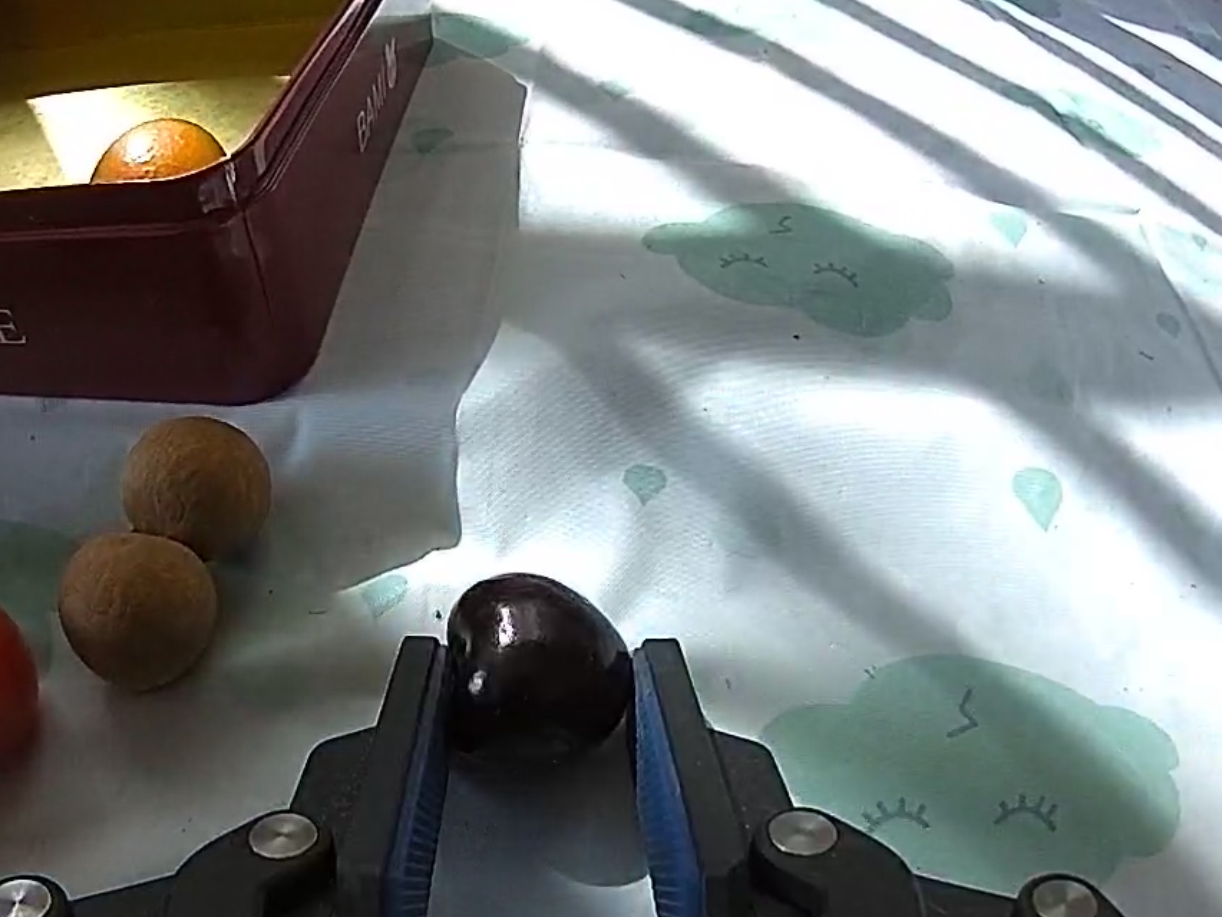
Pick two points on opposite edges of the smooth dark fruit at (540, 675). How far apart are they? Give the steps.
Actual span ≈ 2.5 cm
Edge pixels: (540, 576), (540, 767)
Apparent span = 767 − 576 = 191 px
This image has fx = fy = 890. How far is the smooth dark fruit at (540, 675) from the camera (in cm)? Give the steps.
Depth = focal length × actual span ÷ apparent span = 890 × 2.5 ÷ 191 = 11.6 cm
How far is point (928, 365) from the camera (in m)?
0.173
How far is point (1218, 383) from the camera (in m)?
0.172
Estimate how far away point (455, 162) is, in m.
0.218
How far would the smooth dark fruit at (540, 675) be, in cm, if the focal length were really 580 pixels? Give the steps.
Depth = focal length × actual span ÷ apparent span = 580 × 2.5 ÷ 191 = 7.6 cm
